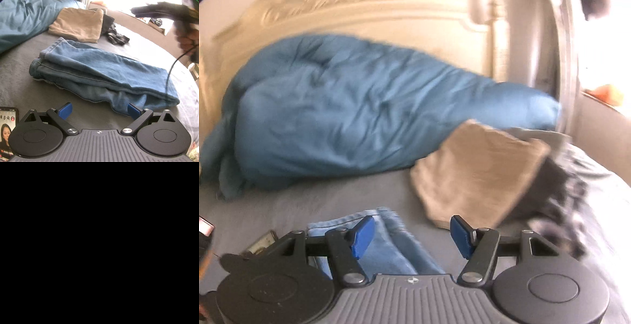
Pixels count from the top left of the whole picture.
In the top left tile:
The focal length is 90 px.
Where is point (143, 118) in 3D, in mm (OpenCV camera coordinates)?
(40, 33, 74)

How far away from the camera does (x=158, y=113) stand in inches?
3.18

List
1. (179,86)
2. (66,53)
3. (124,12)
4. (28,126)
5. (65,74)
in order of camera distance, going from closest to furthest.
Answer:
(28,126), (65,74), (66,53), (179,86), (124,12)

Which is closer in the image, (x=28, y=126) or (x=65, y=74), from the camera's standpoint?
(x=28, y=126)

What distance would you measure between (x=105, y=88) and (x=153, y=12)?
176 millimetres

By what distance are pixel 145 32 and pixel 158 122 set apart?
65.18 inches

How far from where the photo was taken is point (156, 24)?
4.032 ft

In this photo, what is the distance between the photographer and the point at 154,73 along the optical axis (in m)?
0.276

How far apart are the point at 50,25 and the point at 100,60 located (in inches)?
12.60

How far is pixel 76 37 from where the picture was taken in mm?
321

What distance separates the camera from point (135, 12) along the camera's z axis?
0.126m

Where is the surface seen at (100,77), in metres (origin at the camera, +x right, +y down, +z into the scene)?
(0.002, -0.008, 0.184)

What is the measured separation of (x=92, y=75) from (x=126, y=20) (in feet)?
5.001

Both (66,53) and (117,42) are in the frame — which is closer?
(66,53)

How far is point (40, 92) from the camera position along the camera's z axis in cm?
16.7

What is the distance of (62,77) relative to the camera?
0.167 metres

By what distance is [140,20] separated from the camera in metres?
1.188

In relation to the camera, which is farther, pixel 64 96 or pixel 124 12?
pixel 124 12

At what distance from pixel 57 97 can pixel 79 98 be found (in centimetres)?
4.6

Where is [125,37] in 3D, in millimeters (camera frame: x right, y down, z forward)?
(148, -254, 478)

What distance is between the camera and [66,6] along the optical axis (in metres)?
0.409

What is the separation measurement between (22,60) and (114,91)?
0.270m

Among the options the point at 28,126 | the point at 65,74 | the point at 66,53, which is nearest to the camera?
the point at 28,126
